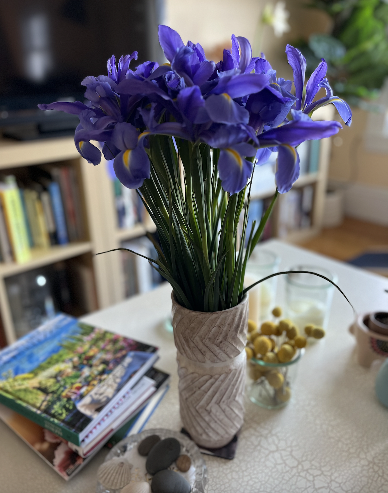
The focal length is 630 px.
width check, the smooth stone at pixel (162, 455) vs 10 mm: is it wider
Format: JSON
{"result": true}

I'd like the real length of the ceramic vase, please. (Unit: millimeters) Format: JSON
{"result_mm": 191}

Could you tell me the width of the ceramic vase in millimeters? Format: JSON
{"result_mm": 94}

